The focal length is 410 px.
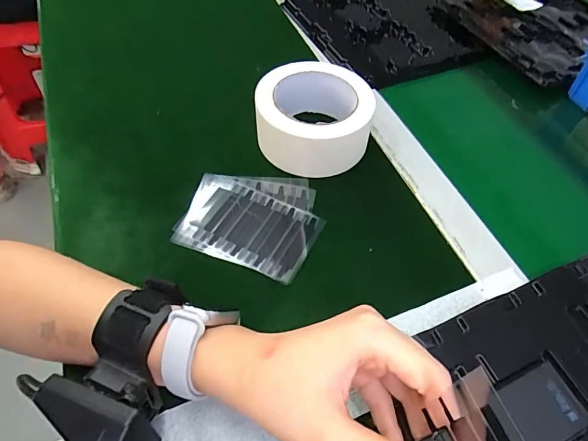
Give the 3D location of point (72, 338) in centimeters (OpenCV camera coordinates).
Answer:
(-13.1, 7.0, 25.7)

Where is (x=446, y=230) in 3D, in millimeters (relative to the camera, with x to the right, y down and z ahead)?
(139, 9, 357)

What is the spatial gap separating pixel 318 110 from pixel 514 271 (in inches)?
9.48

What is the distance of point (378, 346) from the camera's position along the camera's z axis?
0.193 metres

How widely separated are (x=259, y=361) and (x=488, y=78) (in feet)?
1.589

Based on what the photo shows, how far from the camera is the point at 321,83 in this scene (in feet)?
1.334

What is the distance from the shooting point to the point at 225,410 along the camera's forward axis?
271 millimetres

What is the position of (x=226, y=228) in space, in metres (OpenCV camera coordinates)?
(-0.056, 0.006, 0.354)

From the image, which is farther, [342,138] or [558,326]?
[342,138]

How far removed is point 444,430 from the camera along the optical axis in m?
0.182

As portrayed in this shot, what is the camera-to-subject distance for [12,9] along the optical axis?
0.932 meters

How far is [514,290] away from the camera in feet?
1.048

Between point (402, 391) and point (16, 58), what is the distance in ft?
5.394

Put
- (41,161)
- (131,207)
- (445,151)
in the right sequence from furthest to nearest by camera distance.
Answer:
(41,161), (445,151), (131,207)

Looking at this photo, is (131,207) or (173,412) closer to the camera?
(173,412)

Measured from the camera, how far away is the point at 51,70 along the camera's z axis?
0.507 m

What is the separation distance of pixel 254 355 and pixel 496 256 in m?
0.237

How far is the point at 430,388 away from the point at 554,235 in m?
0.442

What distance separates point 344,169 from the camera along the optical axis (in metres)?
0.398

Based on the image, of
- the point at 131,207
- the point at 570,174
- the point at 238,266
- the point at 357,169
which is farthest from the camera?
the point at 570,174

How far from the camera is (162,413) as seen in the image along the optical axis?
0.886 feet

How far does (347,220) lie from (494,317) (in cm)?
14.3

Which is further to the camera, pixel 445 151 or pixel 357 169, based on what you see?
pixel 445 151
